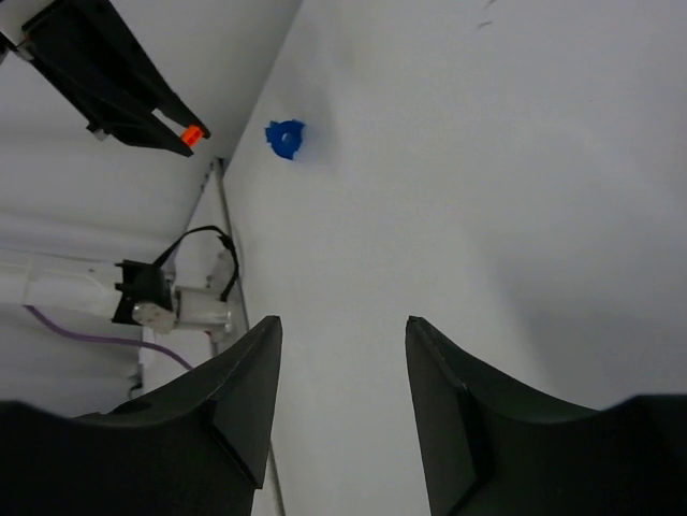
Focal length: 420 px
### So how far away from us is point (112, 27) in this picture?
0.309 metres

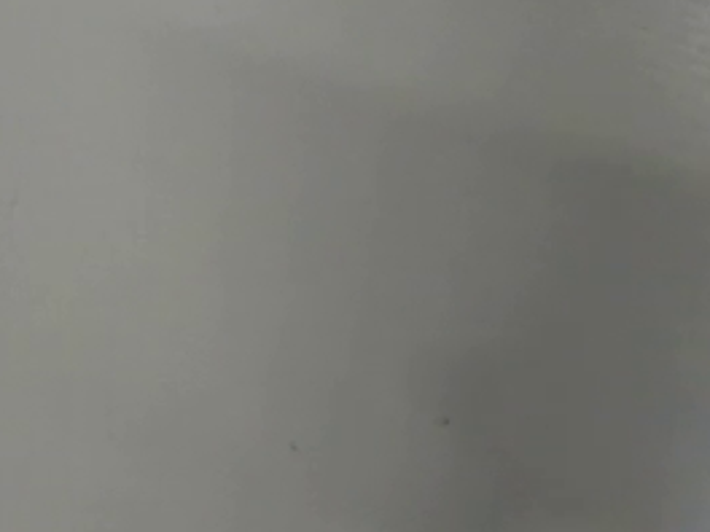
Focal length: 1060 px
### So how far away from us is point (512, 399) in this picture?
0.234 metres

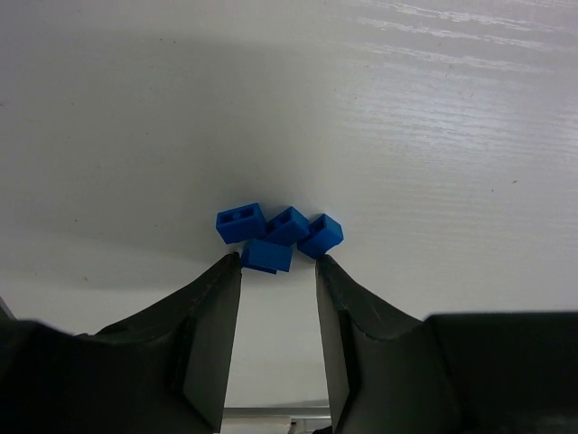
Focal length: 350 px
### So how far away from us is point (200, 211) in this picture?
0.130 metres

